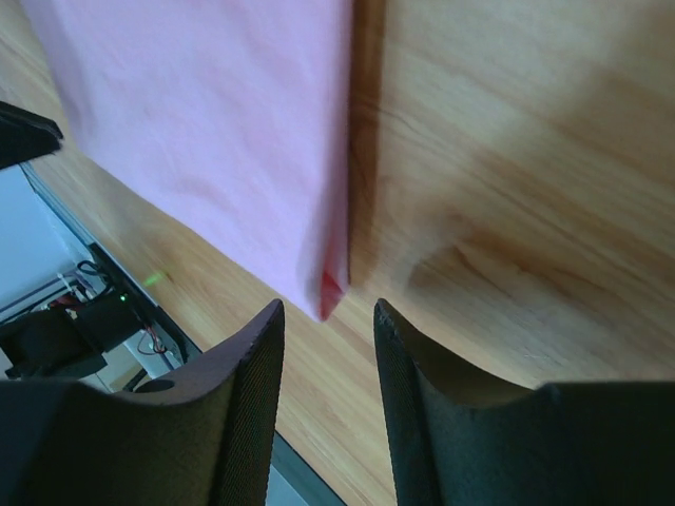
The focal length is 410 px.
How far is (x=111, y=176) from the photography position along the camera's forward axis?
0.330m

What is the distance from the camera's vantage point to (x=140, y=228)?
1.163 ft

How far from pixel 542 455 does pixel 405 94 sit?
92 millimetres

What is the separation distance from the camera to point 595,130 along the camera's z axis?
0.081 meters

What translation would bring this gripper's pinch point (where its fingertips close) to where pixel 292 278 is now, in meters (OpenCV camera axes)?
(-0.014, -0.010, 0.009)

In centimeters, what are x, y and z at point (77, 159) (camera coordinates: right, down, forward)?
(-23.7, -8.5, 37.6)

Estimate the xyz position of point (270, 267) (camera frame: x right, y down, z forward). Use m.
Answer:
(-0.025, 0.007, 0.167)

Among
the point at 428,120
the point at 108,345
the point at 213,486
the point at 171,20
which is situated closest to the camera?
the point at 213,486

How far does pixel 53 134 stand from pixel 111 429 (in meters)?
0.252

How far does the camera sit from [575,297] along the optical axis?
0.344 ft

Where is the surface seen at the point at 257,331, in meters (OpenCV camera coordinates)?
(-0.020, 0.021, 0.108)

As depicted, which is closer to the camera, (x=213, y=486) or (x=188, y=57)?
(x=213, y=486)

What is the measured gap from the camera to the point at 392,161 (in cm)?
12.2

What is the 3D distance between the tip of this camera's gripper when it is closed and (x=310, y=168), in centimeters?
5.2

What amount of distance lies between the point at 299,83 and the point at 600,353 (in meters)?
0.109

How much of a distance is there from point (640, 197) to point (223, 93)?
121mm

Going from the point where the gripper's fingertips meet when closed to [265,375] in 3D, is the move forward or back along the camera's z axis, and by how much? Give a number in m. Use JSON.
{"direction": "back", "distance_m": 0.047}

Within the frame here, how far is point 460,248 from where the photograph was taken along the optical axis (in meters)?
0.122

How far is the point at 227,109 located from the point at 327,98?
46mm

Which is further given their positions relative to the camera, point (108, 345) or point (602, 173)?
point (108, 345)

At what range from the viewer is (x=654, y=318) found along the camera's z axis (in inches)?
3.68

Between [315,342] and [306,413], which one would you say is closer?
[315,342]

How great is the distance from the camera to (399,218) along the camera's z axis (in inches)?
5.23

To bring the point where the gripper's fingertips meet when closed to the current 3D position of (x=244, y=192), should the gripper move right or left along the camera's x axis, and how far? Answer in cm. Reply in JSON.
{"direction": "left", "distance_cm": 3.3}

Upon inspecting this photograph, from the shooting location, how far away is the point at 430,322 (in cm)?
15.1

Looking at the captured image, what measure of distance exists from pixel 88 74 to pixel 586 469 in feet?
0.809

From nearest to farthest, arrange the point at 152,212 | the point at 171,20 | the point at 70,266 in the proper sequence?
1. the point at 171,20
2. the point at 152,212
3. the point at 70,266
